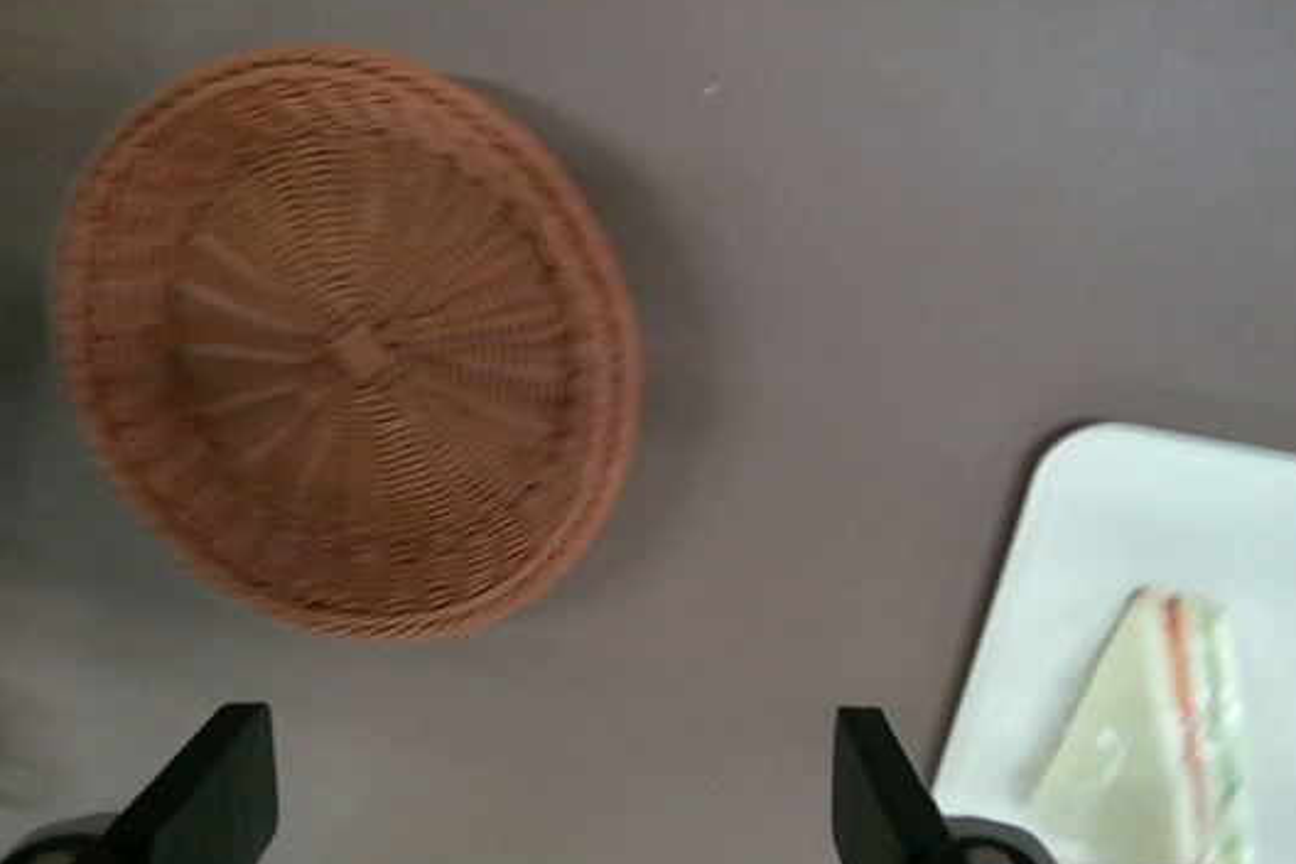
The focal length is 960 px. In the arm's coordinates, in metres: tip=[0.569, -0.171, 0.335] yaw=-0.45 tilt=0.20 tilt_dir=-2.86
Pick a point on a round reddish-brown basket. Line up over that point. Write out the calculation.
Round reddish-brown basket: pixel (344, 305)
Spot straight below the gripper: (705, 325)
Error right in the image: about -0.182 m
Error up in the image: about 0.009 m
Image right, in the arm's axes = (cos(yaw), sin(yaw)) = (cos(-0.45), sin(-0.45)) = (0.900, -0.435)
Image up, in the arm's axes = (-sin(yaw), cos(yaw)) = (0.435, 0.900)
Move = error right * image right + error up * image up = -0.182 * (0.900, -0.435) + 0.009 * (0.435, 0.900) = (-0.160, 0.087) m
Target = tip + move = (0.569, -0.171) + (-0.160, 0.087) = (0.409, -0.084) m
Distance to move = sqrt((-0.160)^2 + 0.087^2) = 0.182 m
Already lined up (within 0.02 m)? 0.182 >= 0.02, so no
